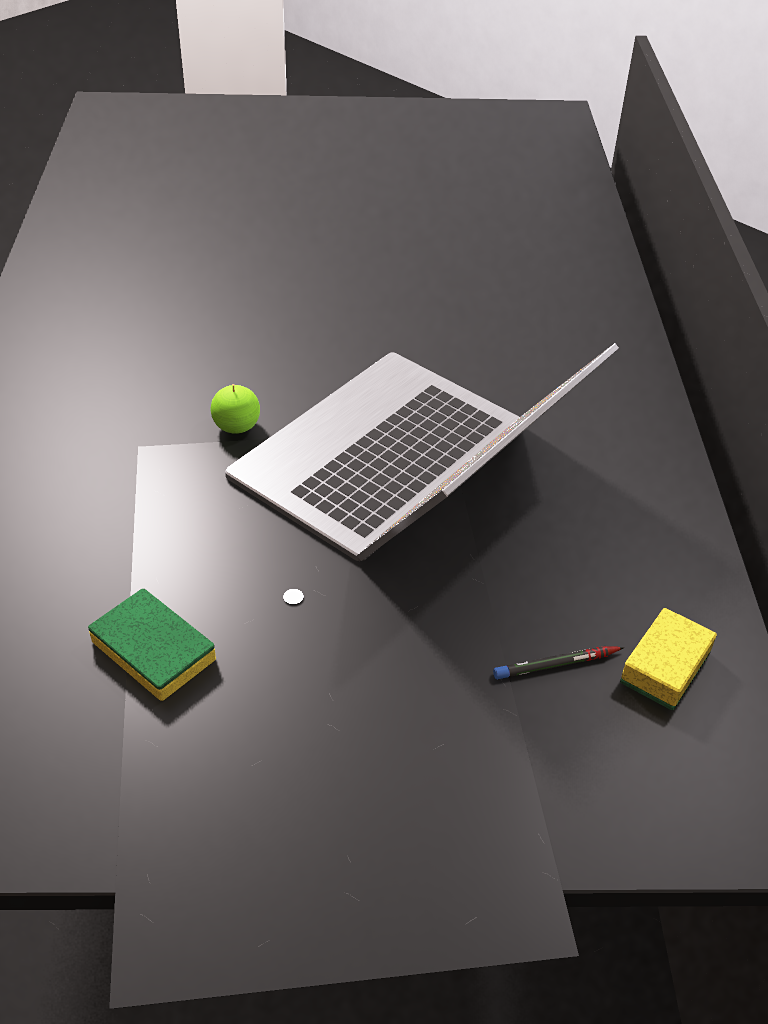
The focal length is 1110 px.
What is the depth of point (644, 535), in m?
1.254
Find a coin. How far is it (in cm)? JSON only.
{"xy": [293, 597], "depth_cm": 117.1}
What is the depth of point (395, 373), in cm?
143.4
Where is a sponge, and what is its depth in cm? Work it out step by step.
Position in the image: (152, 643)
Endpoints: (127, 671), (176, 614)
Span in pixels = √((176 − 127)² + (671 − 614)²) = 75 px
Actual span ≈ 7.5 cm
Distance from the camera = focal length × actual span ÷ span in pixels = 1110 × 7.5 ÷ 75 = 111.0 cm
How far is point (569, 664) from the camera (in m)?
1.115
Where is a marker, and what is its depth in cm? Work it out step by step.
Position in the image: (554, 661)
Endpoints: (494, 673), (623, 647)
Span in pixels = √((623 − 494)² + (673 − 647)²) = 132 px
Actual span ≈ 13.9 cm
Distance from the camera = focal length × actual span ÷ span in pixels = 1110 × 13.9 ÷ 132 = 116.9 cm
